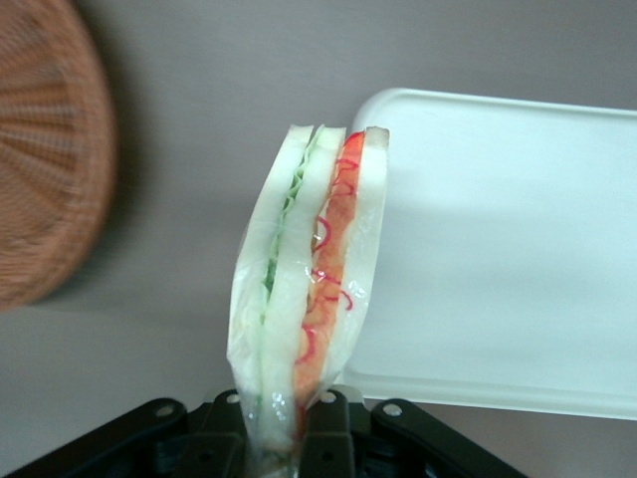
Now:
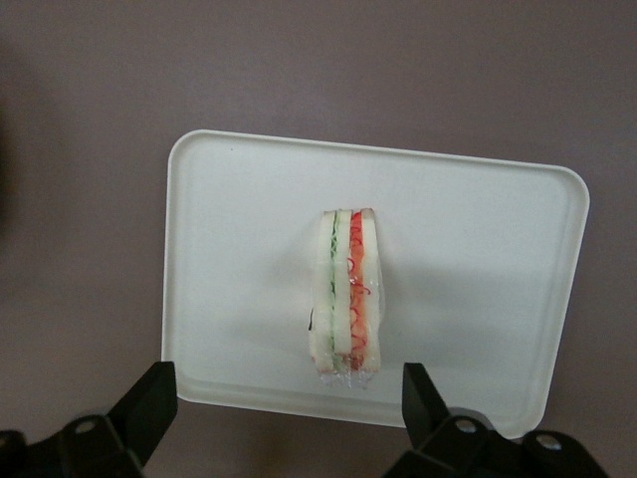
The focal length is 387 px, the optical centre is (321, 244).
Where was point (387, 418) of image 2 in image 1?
[570, 407]
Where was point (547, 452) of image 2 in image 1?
on the gripper
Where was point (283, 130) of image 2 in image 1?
[495, 89]
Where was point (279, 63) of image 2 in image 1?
[501, 0]
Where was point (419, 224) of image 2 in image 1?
out of view
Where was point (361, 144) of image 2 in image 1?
[589, 106]
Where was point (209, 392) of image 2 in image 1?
[379, 387]
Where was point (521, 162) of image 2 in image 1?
out of view
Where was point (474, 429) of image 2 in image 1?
on the gripper
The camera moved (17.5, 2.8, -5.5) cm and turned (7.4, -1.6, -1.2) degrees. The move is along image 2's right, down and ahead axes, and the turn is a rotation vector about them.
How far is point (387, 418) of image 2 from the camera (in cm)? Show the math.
Same point in image 1: (570, 407)
Lens distortion: small
Without the rotation = (570, 407) rotated by (-7.4, 1.6, 1.2) degrees = (599, 480)
Parallax in x = 599 - 387 = 212 px
Pixels from centre = 599 - 321 = 278 px
Depth = (focal length · move right - pixels from centre · move ahead) / parallax = (387 · 17.5 - 278 · (-5.5)) / 212 = (6772.5 - (-1529)) / 212 = 8301.5 / 212 = 39.2 cm
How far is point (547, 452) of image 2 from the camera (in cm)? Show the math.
Same point in image 1: it moves with the camera, so can't triangulate
Estimated depth ≈ 9.1 cm
